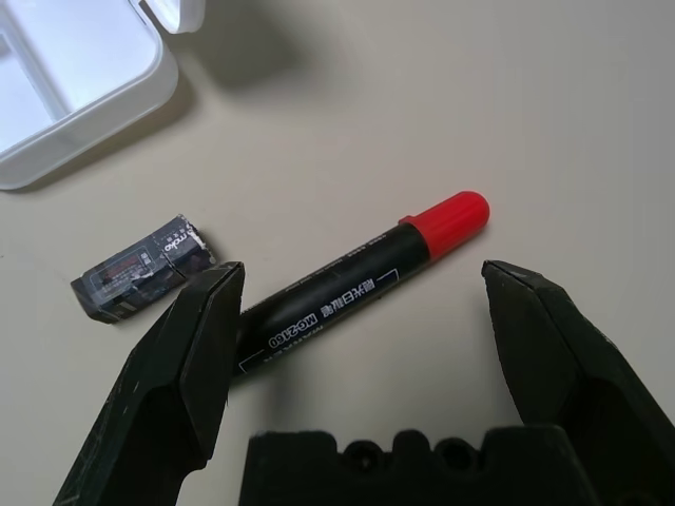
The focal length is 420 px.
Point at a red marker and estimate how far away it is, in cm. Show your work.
Position in the image: (343, 290)
Opposite edges: (341, 258), (368, 303)
Span in pixels = √((368 − 341)² + (303 − 258)²) = 52 px
Actual span ≈ 1.9 cm
Depth = focal length × actual span / span in pixels = 420 × 1.9 / 52 = 15.3 cm
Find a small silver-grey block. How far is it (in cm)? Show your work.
Position in the image: (142, 269)
Opposite edges: (83, 309), (200, 238)
Span in pixels = √((200 − 83)² + (309 − 238)²) = 137 px
Actual span ≈ 4.4 cm
Depth = focal length × actual span / span in pixels = 420 × 4.4 / 137 = 13.5 cm
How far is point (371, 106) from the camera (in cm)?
18.2
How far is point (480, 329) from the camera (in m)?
0.157
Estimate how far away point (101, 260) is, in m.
0.151
